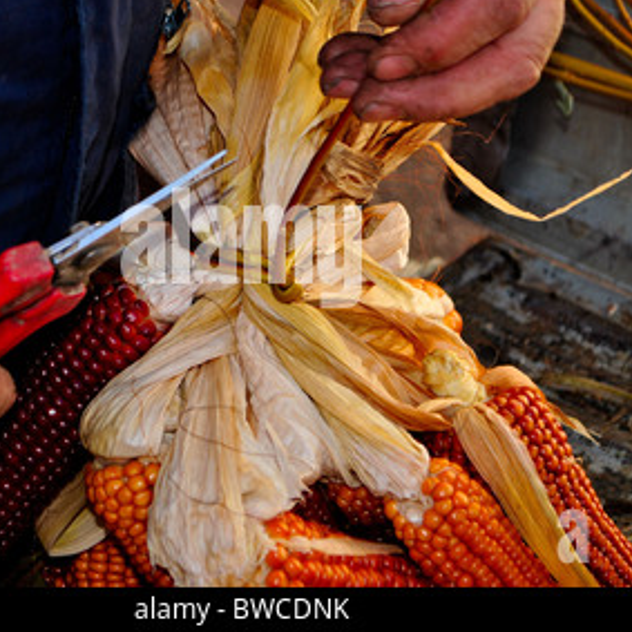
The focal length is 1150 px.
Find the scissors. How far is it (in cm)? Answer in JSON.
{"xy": [34, 280], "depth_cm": 30.3}
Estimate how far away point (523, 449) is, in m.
0.384
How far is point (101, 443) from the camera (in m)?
0.385
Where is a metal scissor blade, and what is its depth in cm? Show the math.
Location: (112, 231)
Edges: (54, 264), (226, 155)
Size in the image = sqrt((226 - 54)^2 + (264 - 155)^2) = 204 px
Actual size ≈ 5.6 cm
Distance from the camera = focal length * actual size / size in the image = 1150 * 5.6 / 204 = 31.6 cm
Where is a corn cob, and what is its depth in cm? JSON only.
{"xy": [39, 434], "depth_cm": 41.4}
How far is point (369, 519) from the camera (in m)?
0.402
